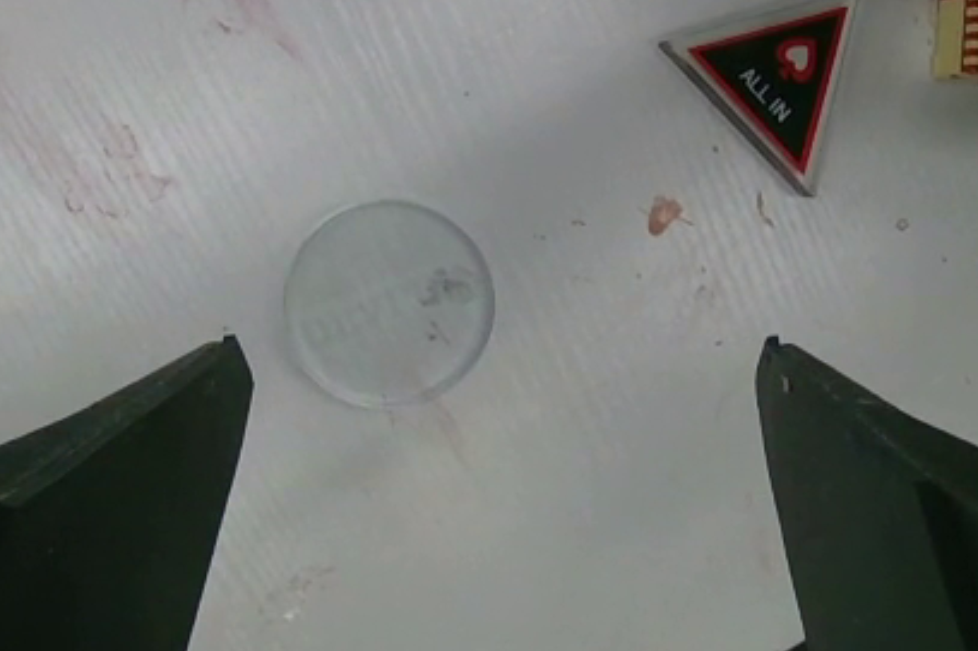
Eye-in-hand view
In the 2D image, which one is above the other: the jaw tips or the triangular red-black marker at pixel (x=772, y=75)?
The triangular red-black marker at pixel (x=772, y=75)
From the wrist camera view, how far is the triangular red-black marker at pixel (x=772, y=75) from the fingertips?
Approx. 18.6 cm
